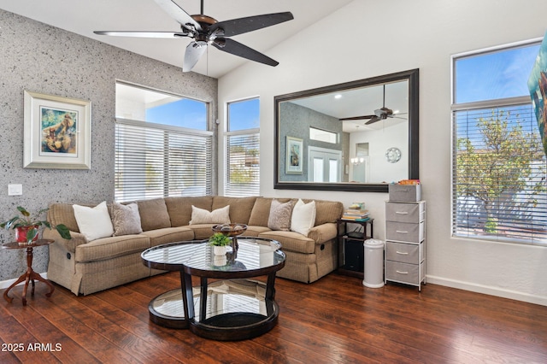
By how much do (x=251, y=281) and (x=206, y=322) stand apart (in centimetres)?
107

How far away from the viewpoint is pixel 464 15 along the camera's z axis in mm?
3582

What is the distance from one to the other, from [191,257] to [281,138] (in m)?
2.85

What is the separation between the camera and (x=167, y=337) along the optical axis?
2.49 m

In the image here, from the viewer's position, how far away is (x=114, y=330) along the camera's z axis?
260 cm

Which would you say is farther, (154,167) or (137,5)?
(154,167)

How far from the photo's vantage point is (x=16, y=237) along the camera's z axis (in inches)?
129

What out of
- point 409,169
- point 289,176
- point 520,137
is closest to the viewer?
point 520,137

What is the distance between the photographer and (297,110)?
16.6ft

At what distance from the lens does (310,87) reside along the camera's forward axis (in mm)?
4859

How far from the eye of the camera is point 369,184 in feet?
14.1

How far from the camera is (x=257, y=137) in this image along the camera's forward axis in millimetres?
5617

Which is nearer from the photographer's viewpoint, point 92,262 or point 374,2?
point 92,262

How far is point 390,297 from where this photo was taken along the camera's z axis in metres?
3.35

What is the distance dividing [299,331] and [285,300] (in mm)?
699

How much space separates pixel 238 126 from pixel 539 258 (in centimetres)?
459

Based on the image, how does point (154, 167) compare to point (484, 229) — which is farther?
point (154, 167)

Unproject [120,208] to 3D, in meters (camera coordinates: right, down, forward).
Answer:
(-1.91, 0.33, 4.06)

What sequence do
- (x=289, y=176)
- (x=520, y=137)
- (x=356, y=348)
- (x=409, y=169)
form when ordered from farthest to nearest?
(x=289, y=176) → (x=409, y=169) → (x=520, y=137) → (x=356, y=348)

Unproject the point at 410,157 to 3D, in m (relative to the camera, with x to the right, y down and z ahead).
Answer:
(1.67, -0.30, 3.93)

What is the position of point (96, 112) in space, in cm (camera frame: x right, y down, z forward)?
(-240, -94, 439)

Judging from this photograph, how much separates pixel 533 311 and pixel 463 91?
2.34 meters

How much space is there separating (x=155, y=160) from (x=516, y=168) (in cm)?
477
